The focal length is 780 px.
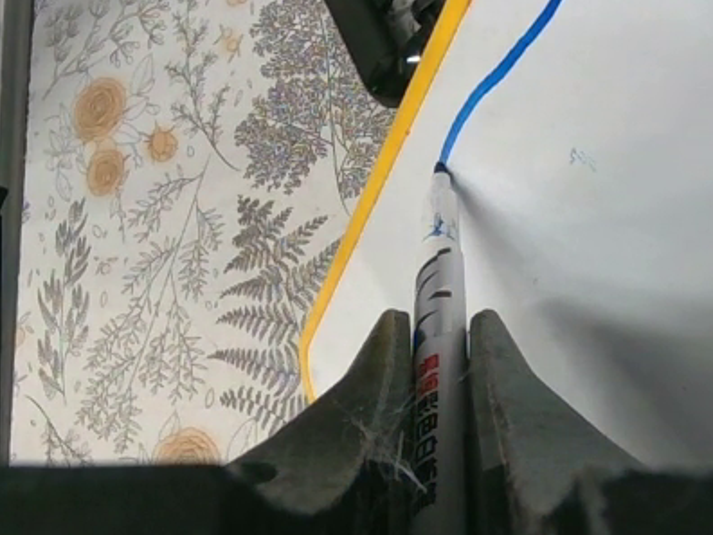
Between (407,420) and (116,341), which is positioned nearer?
(407,420)

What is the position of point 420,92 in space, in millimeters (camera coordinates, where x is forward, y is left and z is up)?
(190, -16, 43)

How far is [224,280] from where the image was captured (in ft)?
1.33

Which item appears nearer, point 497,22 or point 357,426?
point 357,426

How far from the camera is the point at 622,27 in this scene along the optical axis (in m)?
0.12

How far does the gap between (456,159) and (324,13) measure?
256 millimetres

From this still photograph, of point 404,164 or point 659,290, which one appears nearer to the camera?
point 659,290

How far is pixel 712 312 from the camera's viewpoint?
11.9cm

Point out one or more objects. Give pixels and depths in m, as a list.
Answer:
- slim pale-barrelled marker (434,278): 0.149 m

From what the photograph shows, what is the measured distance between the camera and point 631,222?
131 millimetres

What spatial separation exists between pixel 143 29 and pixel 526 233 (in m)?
0.37

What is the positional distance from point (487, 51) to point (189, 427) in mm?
288

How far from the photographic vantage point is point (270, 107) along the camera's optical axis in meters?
0.41

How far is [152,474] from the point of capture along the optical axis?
35mm

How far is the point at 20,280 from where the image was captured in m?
0.47

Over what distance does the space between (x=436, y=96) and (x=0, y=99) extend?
0.41m

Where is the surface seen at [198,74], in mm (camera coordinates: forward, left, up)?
(440, 86, 107)

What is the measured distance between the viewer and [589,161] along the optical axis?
0.14m
